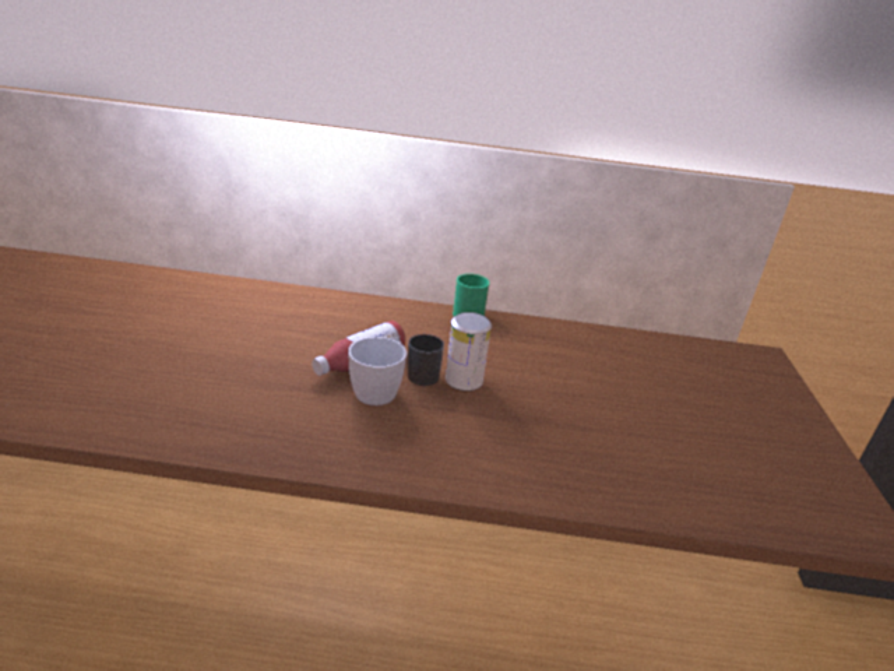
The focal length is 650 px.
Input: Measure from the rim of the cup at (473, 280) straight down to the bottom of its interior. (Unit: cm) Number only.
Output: 7.8
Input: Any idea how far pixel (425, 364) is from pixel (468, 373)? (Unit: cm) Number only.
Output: 7.5
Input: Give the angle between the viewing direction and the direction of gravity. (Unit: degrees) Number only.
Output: 60
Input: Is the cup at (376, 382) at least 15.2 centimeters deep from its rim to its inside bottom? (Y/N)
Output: N
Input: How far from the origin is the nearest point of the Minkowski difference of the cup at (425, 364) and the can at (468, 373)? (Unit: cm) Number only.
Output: 0.8
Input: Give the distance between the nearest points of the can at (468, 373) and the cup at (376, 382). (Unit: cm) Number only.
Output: 8.2
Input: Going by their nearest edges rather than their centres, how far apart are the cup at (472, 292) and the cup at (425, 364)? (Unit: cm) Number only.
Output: 19.3
